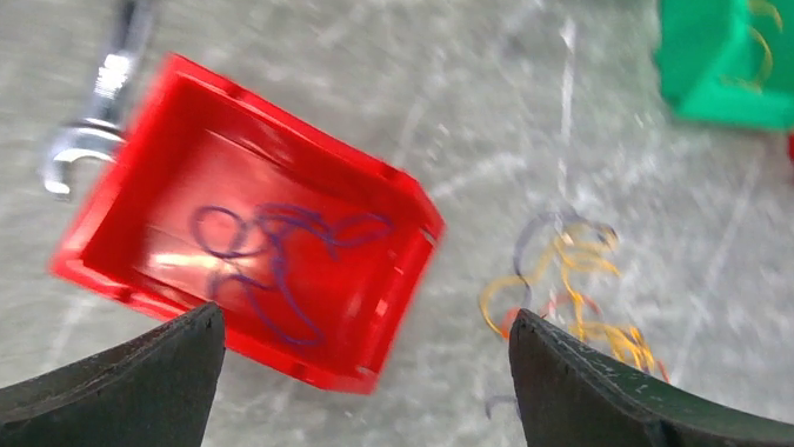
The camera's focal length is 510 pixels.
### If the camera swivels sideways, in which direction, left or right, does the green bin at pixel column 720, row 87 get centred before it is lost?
right

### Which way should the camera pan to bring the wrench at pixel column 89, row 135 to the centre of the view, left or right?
left

